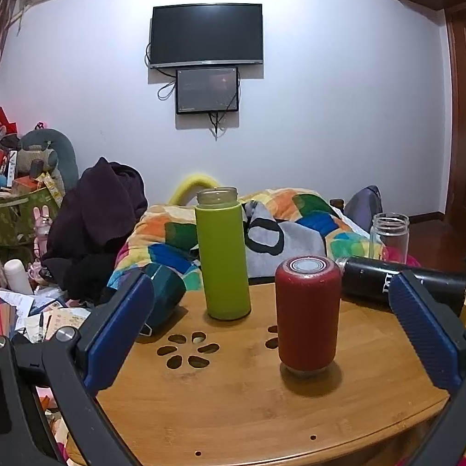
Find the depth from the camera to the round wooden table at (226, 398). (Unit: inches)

8.9 in

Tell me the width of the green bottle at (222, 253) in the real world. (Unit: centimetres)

6.0 cm

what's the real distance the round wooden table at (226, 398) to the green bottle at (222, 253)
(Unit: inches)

7.1 in

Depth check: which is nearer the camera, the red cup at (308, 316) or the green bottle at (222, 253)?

The red cup

